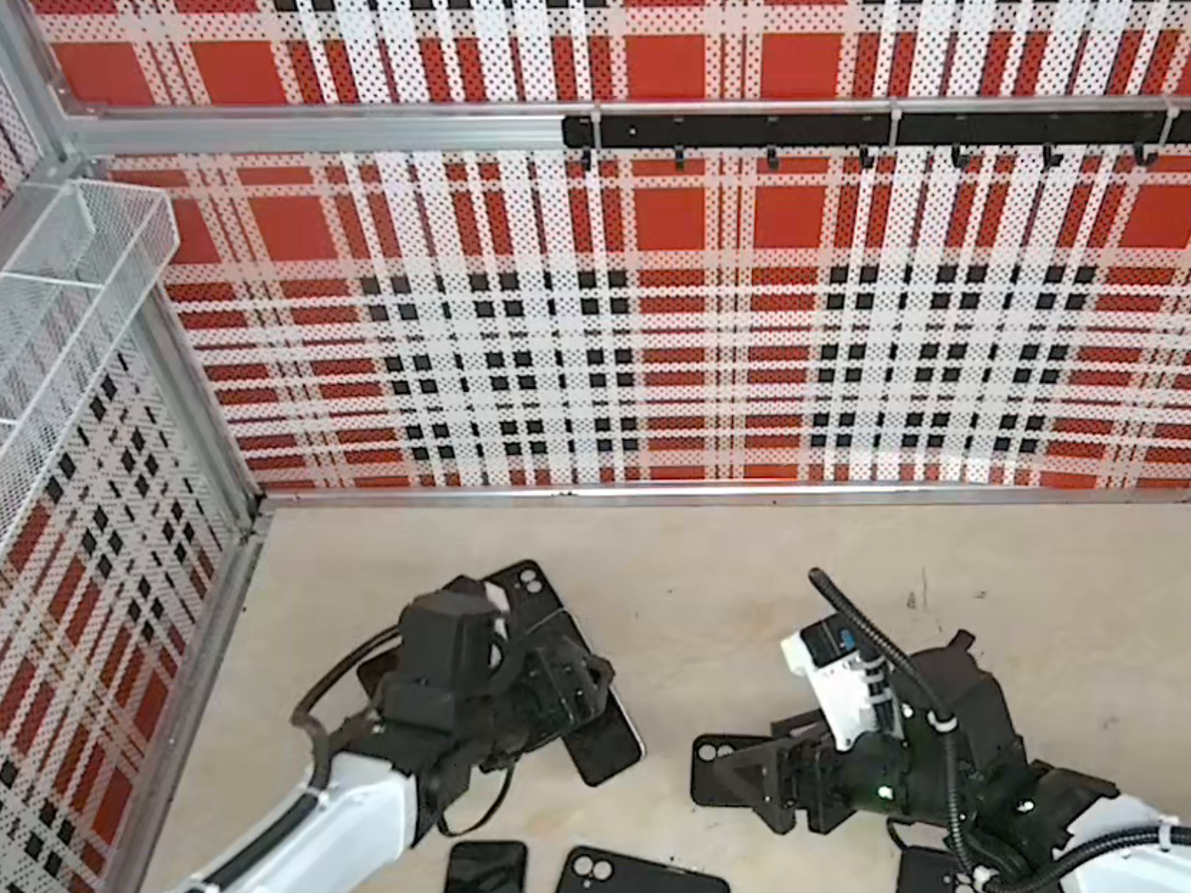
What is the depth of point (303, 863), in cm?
52.8
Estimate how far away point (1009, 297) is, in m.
1.092
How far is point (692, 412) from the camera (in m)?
1.214
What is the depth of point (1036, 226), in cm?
102.1
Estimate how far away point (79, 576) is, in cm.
96.9
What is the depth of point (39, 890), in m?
0.896
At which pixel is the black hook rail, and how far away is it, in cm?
(775, 131), 89.7 cm
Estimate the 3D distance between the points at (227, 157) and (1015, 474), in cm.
90.6
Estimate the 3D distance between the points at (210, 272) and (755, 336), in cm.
55.3
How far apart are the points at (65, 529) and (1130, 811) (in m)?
0.906
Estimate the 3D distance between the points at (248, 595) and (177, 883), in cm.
34.5
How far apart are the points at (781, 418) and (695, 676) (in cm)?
34.3
